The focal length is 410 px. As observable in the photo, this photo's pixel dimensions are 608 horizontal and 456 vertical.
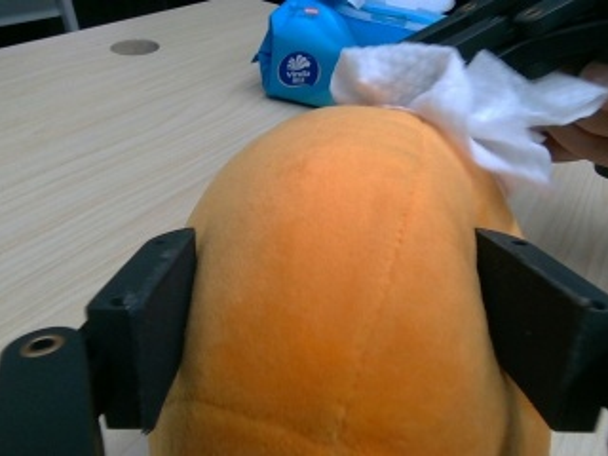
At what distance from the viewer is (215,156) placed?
291mm

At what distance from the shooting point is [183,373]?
80mm

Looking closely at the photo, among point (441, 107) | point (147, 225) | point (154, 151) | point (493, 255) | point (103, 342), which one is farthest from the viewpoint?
point (154, 151)

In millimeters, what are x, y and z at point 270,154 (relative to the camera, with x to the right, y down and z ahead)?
(-8, -17, 94)

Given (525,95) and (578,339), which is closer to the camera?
(578,339)

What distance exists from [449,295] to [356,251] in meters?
0.02

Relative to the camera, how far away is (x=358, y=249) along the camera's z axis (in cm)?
7.7

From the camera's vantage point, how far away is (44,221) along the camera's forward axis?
0.23m

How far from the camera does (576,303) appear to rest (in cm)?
6.8

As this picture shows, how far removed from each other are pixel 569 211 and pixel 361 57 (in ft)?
0.71

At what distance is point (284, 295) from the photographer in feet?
0.25

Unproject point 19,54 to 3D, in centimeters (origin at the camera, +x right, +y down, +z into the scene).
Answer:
(-28.0, -17.2, 39.8)

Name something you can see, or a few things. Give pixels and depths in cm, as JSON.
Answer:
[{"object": "round orange plush toy", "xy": [350, 285], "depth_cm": 7.5}]

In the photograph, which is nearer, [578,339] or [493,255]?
[578,339]

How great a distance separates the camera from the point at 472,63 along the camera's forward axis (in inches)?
5.29

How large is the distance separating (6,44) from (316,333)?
6.843 feet

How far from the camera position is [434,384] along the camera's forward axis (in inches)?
2.86

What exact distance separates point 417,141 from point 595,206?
0.24 m
